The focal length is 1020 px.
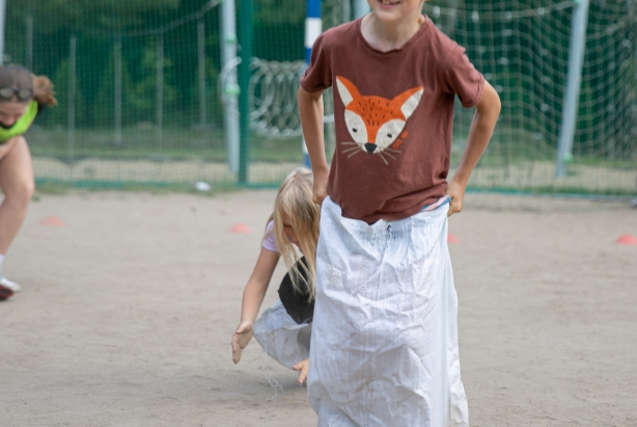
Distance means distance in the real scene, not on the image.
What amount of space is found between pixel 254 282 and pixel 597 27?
1162 cm

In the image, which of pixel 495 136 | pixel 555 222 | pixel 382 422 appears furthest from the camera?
pixel 495 136

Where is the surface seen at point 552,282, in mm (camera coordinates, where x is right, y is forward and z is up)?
(1409, 6132, -413)

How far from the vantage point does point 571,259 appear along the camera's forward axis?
6.93 m

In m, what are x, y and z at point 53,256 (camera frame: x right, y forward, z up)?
(-1.77, 6.95, -0.28)

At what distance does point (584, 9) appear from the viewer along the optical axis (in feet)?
39.0

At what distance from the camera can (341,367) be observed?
288 centimetres

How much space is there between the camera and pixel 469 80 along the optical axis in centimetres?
282

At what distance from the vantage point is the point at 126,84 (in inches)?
736

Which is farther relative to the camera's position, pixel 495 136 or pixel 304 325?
pixel 495 136

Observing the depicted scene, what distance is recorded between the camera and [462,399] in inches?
117

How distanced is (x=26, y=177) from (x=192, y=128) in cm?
1219

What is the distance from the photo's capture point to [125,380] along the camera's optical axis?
160 inches

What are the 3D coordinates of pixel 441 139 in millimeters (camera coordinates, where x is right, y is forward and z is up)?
(352, 2909, 211)

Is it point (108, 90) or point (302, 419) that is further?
point (108, 90)

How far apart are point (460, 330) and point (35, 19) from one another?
1742cm

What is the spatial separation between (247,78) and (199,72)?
294 inches

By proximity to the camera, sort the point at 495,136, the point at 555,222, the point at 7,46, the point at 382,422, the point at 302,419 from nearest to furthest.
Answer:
the point at 382,422
the point at 302,419
the point at 555,222
the point at 495,136
the point at 7,46

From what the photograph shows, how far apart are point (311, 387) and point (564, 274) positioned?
12.3 feet

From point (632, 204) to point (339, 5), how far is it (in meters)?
4.67

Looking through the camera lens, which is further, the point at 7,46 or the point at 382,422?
the point at 7,46

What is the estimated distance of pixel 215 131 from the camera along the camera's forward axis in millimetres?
17006

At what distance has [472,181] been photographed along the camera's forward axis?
12080 mm
